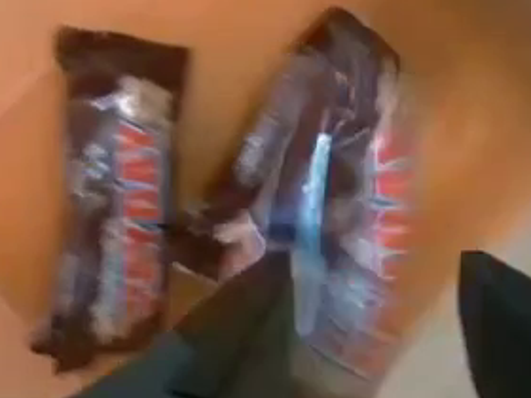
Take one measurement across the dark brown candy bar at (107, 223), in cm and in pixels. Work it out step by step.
Actual size ≈ 9.5 cm
Edges: (97, 352), (122, 35)
Size in the image = sqrt((122 - 97)^2 + (352 - 35)^2) = 318 px
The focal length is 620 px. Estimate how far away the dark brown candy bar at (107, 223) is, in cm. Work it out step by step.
Depth = focal length * actual size / size in the image = 620 * 9.5 / 318 = 18.5 cm
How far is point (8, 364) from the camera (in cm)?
19.6
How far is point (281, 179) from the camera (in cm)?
18.2
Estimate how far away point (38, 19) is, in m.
0.20
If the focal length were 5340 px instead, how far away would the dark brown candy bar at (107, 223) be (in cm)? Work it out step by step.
Depth = focal length * actual size / size in the image = 5340 * 9.5 / 318 = 159.5 cm
